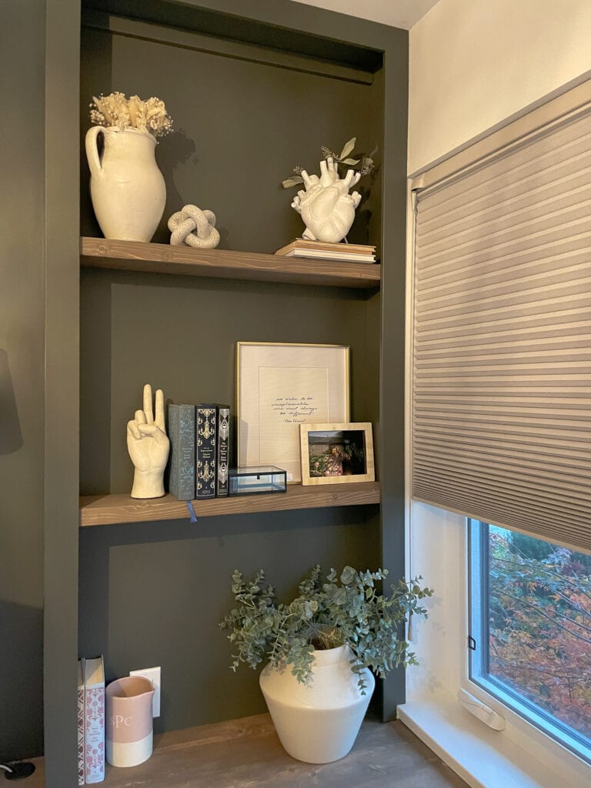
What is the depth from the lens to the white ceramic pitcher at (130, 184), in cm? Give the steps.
Edges: (120, 129), (134, 242)
Physical size parallel to the image plane ≈ 27.3 cm
Size in pixels = √((134 - 120)² + (242 - 129)²) = 114 px
Focal length ≈ 580 px
Distance from the camera = focal length · physical size / size in pixels = 580 · 27.3 / 114 = 138.9 cm
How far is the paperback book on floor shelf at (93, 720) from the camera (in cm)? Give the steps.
Edges: (93, 658), (96, 783)
Physical size parallel to the image plane ≈ 30.1 cm
Size in pixels = √((96 - 93)² + (783 - 658)²) = 125 px
Distance from the camera = focal length · physical size / size in pixels = 580 · 30.1 / 125 = 139.7 cm
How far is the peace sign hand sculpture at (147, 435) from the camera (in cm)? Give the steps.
Edges: (144, 385), (154, 499)
Physical size parallel to the image plane ≈ 28.8 cm
Size in pixels = √((154 - 144)² + (499 - 385)²) = 114 px
Distance from the camera = focal length · physical size / size in pixels = 580 · 28.8 / 114 = 146.5 cm
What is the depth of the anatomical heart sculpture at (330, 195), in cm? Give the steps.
Edges: (328, 157), (328, 243)
Physical size parallel to the image plane ≈ 23.7 cm
Size in pixels = 243 - 157 = 86 px
Distance from the camera = focal length · physical size / size in pixels = 580 · 23.7 / 86 = 159.8 cm
